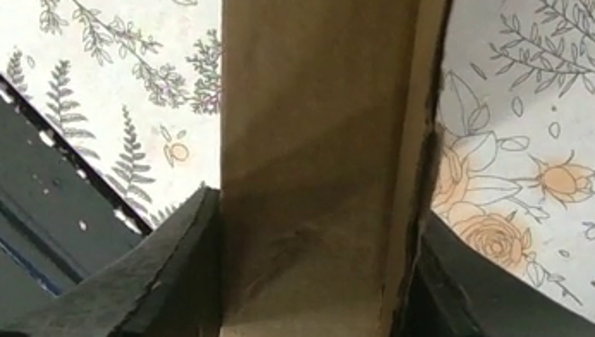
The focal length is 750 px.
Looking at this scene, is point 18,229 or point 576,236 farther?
point 18,229

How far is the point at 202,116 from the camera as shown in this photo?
28.6 centimetres

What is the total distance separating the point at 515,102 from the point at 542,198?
0.041 m

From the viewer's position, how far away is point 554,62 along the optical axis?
0.801ft

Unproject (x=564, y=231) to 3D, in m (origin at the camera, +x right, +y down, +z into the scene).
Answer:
(0.100, 0.023, 0.278)

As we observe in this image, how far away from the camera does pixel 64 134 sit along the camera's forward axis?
30.5 cm

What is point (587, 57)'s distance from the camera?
0.790ft

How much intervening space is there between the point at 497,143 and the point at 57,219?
0.625ft

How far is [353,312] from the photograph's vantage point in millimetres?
133

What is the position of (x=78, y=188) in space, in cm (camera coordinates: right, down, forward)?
(-9.3, 0.8, 31.8)

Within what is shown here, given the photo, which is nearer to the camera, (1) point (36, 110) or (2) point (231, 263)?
(2) point (231, 263)

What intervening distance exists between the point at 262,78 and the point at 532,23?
0.152 meters

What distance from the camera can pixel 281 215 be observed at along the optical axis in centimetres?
12.7

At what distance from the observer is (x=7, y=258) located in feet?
1.133

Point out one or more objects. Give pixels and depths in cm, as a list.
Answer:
- box [329, 31]: 10.9 cm

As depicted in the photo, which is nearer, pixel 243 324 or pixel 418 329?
pixel 418 329

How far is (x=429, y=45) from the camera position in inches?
4.35

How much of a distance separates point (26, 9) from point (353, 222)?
20.2cm
